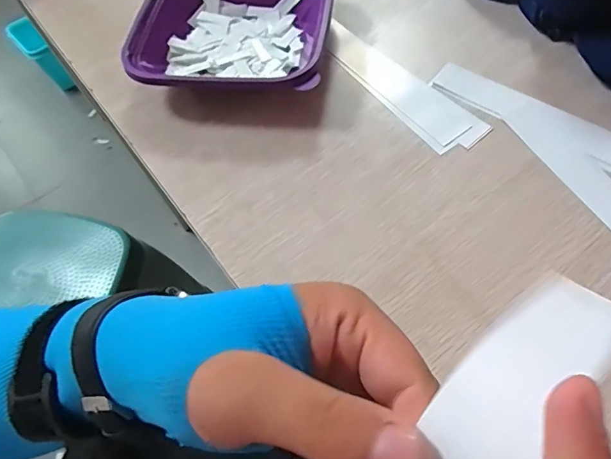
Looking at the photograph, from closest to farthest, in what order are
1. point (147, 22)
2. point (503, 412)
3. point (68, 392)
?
point (503, 412), point (68, 392), point (147, 22)

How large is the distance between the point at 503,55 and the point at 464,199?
183 mm

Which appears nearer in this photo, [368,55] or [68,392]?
[68,392]

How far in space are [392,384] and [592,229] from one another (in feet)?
0.89

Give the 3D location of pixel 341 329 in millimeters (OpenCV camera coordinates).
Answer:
(14, 38, 172)

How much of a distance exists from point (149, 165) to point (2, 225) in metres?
0.56

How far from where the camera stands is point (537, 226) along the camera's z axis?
35.2cm

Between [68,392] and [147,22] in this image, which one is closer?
[68,392]

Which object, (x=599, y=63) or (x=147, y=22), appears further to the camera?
(x=147, y=22)

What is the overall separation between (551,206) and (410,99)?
0.540 feet

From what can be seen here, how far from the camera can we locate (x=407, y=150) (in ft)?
1.34

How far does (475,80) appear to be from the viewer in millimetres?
441

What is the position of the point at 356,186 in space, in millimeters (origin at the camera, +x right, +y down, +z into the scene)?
(45, -36, 394)

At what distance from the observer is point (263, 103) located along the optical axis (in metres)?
0.44

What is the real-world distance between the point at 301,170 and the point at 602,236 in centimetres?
25.1

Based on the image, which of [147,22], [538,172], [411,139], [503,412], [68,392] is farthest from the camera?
[147,22]

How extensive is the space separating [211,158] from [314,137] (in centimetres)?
9.4

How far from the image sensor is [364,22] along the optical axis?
507 mm

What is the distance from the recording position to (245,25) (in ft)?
1.69

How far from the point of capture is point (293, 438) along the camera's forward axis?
0.454 ft

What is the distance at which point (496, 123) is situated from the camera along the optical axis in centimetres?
40.7

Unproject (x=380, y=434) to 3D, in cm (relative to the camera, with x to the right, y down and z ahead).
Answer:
(2.3, 6.1, 13.4)

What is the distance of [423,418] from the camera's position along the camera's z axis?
0.14 meters
